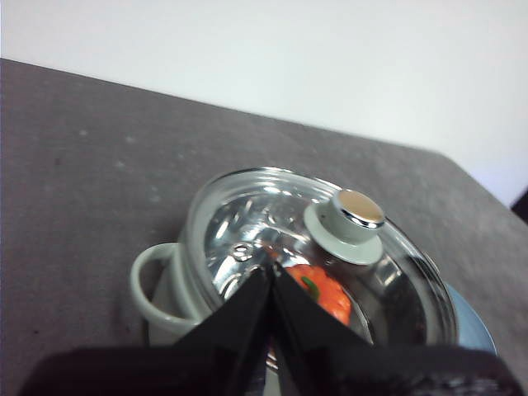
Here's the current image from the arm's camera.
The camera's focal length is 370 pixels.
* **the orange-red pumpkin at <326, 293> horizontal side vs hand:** Right.
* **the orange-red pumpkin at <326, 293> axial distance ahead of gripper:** 0.166 meters.
